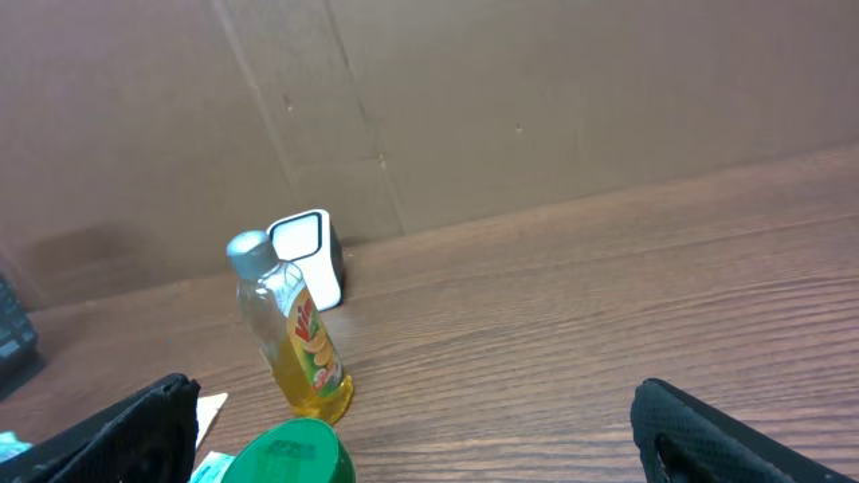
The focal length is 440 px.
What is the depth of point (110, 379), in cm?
51.9
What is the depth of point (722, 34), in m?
0.494
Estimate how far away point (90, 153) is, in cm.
66.7
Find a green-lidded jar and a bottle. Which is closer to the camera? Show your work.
Green-lidded jar: pixel (297, 455), depth: about 22.6 cm
Bottle: pixel (282, 317), depth: about 31.5 cm
Compare the depths: 22.6 < 31.5
Answer: green-lidded jar
